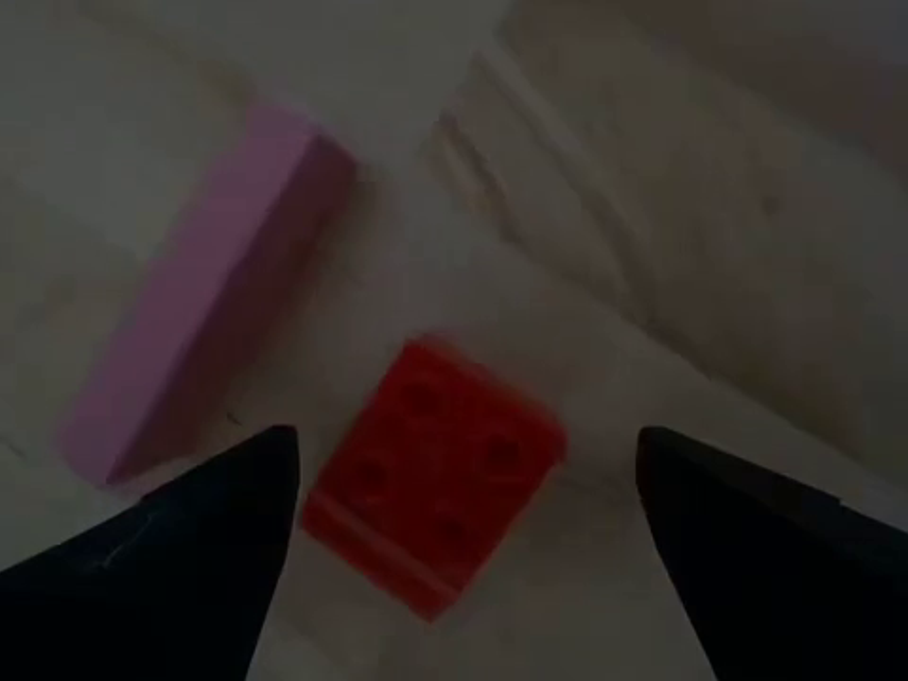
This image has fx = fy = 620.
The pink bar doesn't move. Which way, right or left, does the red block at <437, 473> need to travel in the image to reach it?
Left.
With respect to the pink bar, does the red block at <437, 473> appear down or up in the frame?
Down.
